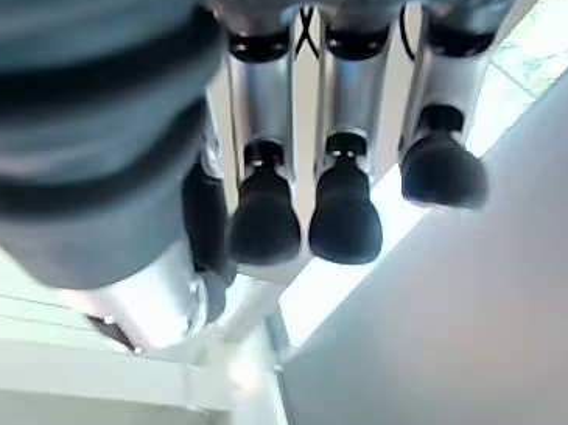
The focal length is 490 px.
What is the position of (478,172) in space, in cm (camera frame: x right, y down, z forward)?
(4.8, -1.0, 12.4)

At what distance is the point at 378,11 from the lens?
9.5 cm

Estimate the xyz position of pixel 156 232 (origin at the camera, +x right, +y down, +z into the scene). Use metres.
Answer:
(-0.021, 0.003, 0.079)

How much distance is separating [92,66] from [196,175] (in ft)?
0.254

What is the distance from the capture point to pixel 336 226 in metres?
0.124

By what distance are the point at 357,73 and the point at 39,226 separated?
8.8 cm

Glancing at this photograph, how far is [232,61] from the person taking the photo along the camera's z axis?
122 millimetres

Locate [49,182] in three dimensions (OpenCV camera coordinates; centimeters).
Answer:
(-3.1, -0.4, 6.4)

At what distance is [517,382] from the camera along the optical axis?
1436 millimetres

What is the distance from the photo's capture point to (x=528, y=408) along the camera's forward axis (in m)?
1.398

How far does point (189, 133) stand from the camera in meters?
0.071

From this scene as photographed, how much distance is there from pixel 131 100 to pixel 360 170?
0.085 meters

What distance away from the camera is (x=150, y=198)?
71mm

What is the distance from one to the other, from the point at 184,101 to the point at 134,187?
1.4 cm

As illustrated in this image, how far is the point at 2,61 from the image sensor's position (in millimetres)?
52

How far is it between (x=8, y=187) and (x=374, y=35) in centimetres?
9.0

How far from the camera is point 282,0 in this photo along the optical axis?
0.303 feet
